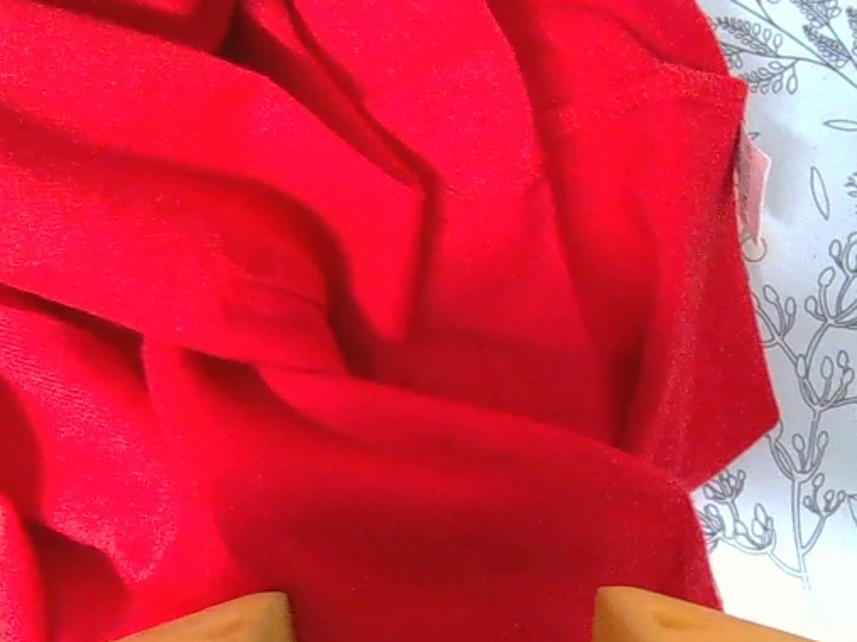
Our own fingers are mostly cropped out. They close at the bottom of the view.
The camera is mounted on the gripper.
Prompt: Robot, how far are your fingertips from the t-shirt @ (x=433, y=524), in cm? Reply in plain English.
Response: Distance from the claw tips to the t-shirt @ (x=433, y=524) is estimated at 1.4 cm.

